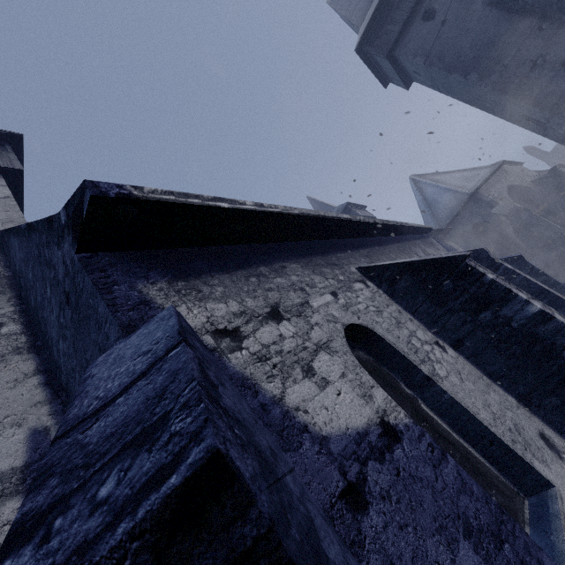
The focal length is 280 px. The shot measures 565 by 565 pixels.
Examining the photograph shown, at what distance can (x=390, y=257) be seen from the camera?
23.1 feet

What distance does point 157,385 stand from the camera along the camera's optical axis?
1138 millimetres

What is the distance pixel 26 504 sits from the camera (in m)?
0.92

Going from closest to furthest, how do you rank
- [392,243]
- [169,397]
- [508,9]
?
[169,397]
[392,243]
[508,9]

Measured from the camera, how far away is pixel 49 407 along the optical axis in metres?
3.60

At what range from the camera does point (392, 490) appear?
208 centimetres

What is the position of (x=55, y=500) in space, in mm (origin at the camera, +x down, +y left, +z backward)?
(663, 692, -860)

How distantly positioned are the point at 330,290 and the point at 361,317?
576 millimetres

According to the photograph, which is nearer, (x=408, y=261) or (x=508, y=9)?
(x=408, y=261)

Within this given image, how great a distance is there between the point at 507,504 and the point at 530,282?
616cm

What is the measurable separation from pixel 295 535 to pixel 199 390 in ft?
1.61

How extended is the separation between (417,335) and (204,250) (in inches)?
131

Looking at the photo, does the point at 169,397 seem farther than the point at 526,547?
No

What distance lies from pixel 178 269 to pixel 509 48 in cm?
1521

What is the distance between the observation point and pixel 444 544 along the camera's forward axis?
76.4 inches

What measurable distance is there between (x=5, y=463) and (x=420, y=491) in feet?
13.6

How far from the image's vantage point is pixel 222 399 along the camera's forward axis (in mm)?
1222

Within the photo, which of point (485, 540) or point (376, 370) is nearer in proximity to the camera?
point (485, 540)

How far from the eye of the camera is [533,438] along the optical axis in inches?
137

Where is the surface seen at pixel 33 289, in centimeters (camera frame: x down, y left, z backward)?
(9, 339, -386)

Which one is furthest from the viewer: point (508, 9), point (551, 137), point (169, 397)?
point (551, 137)

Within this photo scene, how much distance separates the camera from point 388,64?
13992 mm

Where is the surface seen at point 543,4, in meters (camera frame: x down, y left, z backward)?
(-9.51, -8.94, -9.68)
